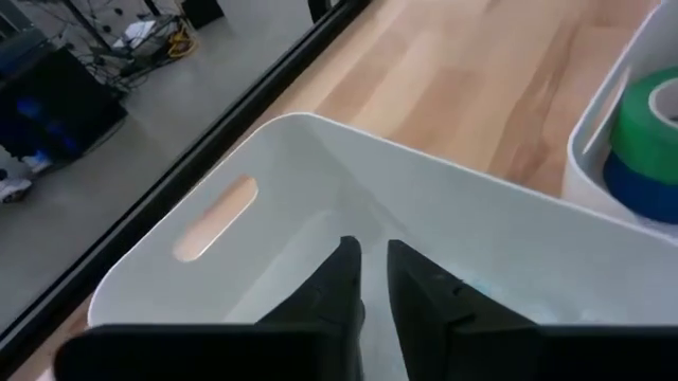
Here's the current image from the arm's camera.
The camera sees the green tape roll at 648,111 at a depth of 160 mm.
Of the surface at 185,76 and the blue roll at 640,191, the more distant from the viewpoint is the surface at 185,76.
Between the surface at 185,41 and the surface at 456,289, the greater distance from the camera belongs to the surface at 185,41.
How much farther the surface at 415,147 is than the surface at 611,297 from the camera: 122 mm.
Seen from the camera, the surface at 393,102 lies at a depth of 293 mm.
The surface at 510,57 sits 289 mm from the camera.
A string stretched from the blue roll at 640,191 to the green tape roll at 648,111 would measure 43 mm.
